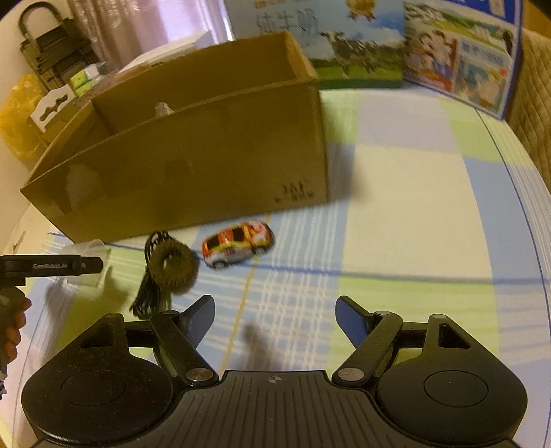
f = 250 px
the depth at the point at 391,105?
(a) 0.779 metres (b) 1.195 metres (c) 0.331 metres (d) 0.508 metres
c

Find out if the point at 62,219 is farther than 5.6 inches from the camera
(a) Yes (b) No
a

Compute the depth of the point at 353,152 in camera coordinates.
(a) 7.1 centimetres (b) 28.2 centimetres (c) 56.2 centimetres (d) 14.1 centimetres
b

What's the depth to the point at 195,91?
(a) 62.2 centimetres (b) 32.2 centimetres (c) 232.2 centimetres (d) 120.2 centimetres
b

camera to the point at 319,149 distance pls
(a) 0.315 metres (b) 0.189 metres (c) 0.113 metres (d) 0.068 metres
b

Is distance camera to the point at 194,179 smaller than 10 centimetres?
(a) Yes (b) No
b

